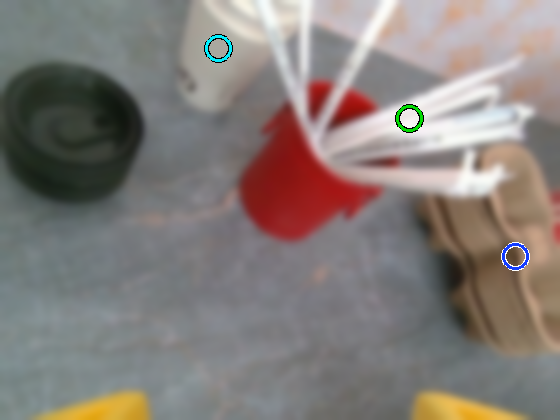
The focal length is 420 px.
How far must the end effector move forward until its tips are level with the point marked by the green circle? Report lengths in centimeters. around 27.3 centimeters
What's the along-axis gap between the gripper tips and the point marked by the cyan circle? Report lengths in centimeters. around 30.5 centimeters
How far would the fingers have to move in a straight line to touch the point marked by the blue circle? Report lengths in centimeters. around 39.1 centimeters
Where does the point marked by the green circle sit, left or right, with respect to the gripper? right
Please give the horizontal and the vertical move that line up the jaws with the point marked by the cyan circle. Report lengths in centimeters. left: 5.1 centimeters, then up: 7.7 centimeters
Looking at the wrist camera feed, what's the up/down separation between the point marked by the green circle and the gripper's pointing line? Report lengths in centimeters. up: 2.7 centimeters
